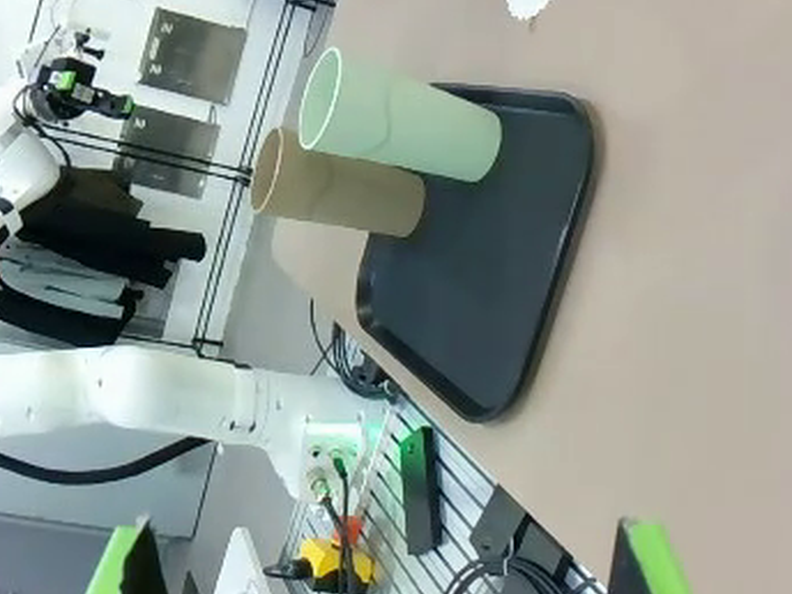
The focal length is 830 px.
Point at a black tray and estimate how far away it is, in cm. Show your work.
Location: (454, 298)
Opposite edges: (426, 382), (520, 91)
Size in pixels = sqrt((520 - 426)^2 + (382 - 91)^2) = 306 px
Real size: about 26.4 cm
Depth = focal length * real size / size in pixels = 830 * 26.4 / 306 = 71.6 cm
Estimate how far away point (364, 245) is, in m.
0.935
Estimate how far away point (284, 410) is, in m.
1.120
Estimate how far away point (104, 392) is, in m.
0.995
